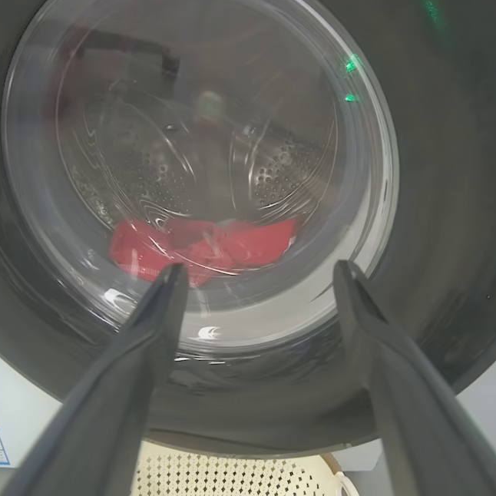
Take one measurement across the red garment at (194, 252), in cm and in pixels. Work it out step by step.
Physical span ≈ 18.5 cm
Endpoints: (110, 252), (283, 252)
Span in the image = 283 - 110 = 173 px
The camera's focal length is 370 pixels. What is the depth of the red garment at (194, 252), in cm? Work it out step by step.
Distance = focal length * physical span / span in the image = 370 * 18.5 / 173 = 39.6 cm
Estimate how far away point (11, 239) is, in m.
0.326
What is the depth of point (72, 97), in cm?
32.2
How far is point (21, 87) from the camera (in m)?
0.293
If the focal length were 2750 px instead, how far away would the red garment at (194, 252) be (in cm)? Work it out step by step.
Distance = focal length * physical span / span in the image = 2750 * 18.5 / 173 = 294.1 cm
